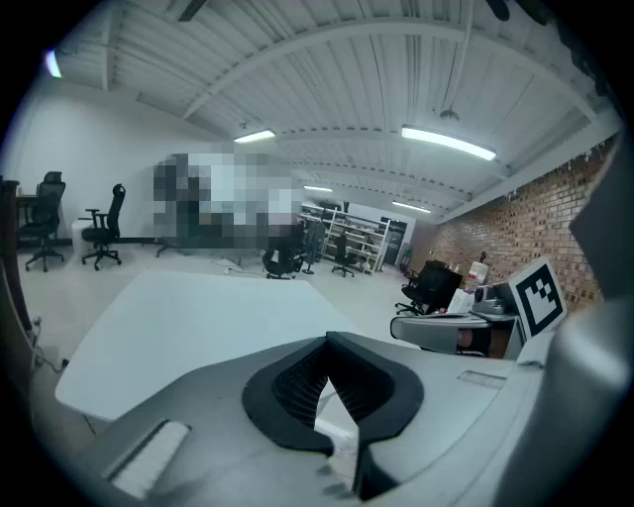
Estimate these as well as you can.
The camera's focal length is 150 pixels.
between the point at x=364, y=228 and the point at x=321, y=134 which is further from camera
The point at x=364, y=228.
Tell me how far into the scene the point at x=212, y=149 sits, measured from the camera. (Unit: cm) A rough figure will do. Don't use digits.
Two hundred fifty-two centimetres.
How far is the point at x=349, y=179 to the point at x=300, y=141, in cm? A rough figure will do. Don't use digits.
Two hundred eleven centimetres.
The point at x=381, y=195 is how far from the camera, in cm? A rough figure will do. Don't use digits.
Four hundred thirty-two centimetres.
Report the depth value at the point at x=349, y=179. (Unit: cm) A rough figure will do. Don't use digits.
Four hundred fourteen centimetres.
How far into the scene is the point at x=300, y=141, counting from the camera, in cm? A rough figure will do. Don't use digits.
Two hundred forty-four centimetres.
Determine whether the point at x=186, y=244 is positioned at a distance of less than 500 centimetres from the camera.
Yes.
